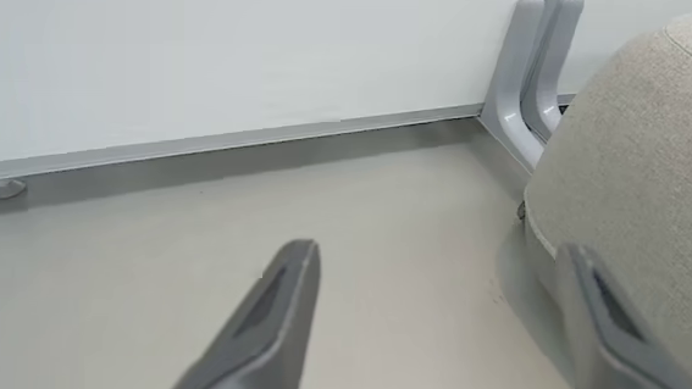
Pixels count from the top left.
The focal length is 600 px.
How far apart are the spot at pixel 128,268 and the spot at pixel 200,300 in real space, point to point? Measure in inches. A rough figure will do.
3 inches
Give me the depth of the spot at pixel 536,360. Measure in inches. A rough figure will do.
24 inches
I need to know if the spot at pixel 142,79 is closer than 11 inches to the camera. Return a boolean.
False
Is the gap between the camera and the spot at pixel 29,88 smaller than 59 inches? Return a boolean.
True
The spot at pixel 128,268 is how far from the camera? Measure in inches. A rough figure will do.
25 inches
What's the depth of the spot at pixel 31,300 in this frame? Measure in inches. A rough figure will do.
24 inches
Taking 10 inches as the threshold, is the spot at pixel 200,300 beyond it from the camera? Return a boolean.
True
